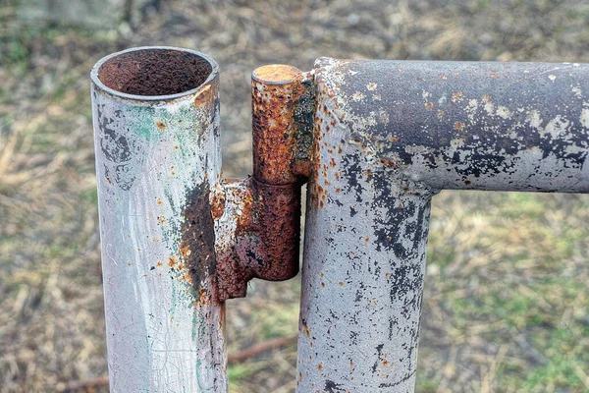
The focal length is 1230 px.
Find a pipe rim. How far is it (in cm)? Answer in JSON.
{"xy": [151, 97], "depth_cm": 54.7}
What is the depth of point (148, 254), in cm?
58.0
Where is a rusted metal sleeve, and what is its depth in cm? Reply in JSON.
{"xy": [270, 185], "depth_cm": 58.6}
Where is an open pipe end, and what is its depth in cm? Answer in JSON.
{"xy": [153, 72], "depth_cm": 60.2}
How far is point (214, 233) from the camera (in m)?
0.60
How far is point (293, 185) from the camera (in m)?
0.59
